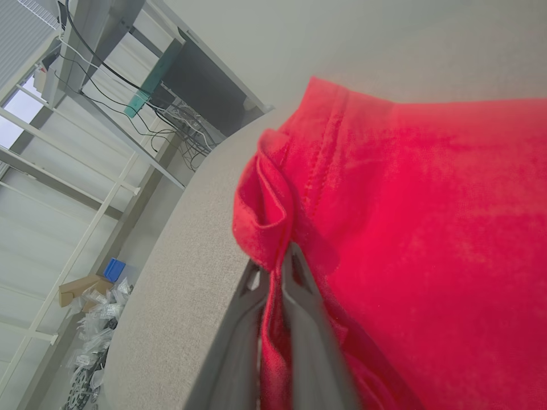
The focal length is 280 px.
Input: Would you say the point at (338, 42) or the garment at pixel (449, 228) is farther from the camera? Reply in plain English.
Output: Between the garment at pixel (449, 228) and the point at (338, 42), the one that lies farther from the camera is the point at (338, 42).
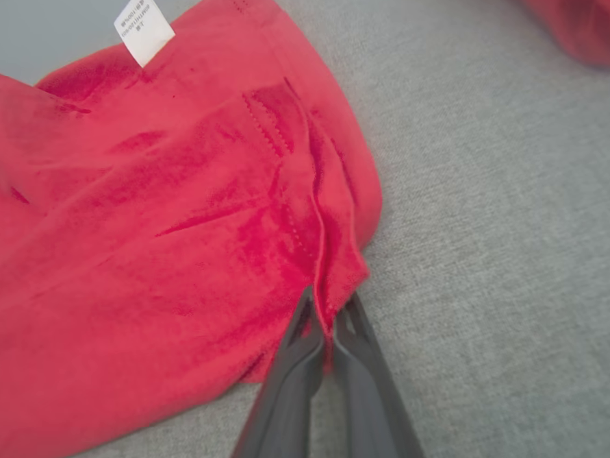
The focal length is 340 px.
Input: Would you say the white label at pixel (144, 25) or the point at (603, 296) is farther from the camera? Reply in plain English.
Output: Between the point at (603, 296) and the white label at pixel (144, 25), the one that lies farther from the camera is the white label at pixel (144, 25).
